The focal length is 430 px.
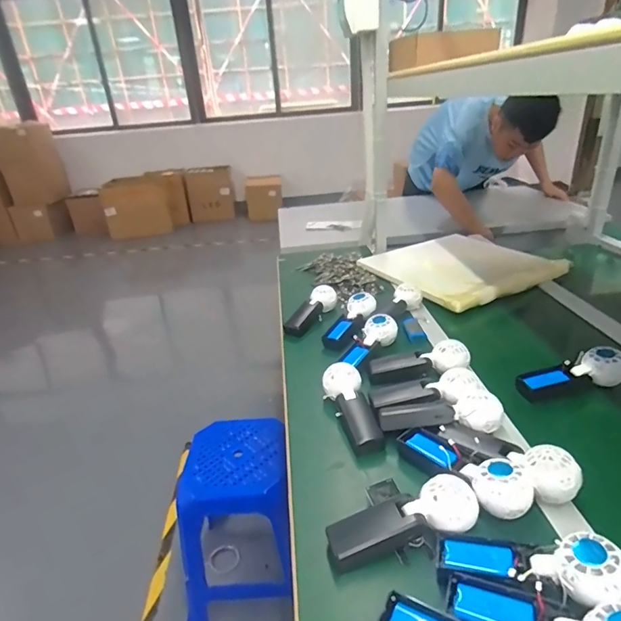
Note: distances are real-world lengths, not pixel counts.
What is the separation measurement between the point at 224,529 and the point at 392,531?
1006 millimetres

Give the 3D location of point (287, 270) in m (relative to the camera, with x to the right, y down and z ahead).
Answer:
(-0.069, -0.122, 1.295)

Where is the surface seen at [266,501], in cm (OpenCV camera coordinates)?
(-9.7, 41.7, 93.5)

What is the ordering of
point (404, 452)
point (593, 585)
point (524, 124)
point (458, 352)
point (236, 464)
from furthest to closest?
point (524, 124)
point (236, 464)
point (458, 352)
point (404, 452)
point (593, 585)

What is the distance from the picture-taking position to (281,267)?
52.48 inches

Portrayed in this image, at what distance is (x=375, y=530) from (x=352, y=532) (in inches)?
1.03

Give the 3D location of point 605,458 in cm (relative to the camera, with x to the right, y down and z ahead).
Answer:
(39.3, 19.8, 57.1)

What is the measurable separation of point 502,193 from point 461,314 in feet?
4.332

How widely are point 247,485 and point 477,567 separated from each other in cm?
63.2

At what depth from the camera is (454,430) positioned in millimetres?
594

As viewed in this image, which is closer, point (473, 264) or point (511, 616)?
point (511, 616)

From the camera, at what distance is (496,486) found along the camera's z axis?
478 mm

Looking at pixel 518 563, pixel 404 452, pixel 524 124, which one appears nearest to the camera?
pixel 518 563

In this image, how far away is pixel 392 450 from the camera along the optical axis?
1.997ft

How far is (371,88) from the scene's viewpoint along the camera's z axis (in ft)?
3.667

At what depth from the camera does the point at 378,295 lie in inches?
41.38

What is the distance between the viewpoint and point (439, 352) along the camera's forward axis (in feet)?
2.408

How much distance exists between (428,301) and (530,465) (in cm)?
50.7

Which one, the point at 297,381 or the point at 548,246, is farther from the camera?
the point at 548,246

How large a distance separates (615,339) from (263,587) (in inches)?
37.27

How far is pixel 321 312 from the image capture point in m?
0.959

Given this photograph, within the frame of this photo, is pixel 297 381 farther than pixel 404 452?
Yes

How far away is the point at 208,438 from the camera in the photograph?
109.0 centimetres
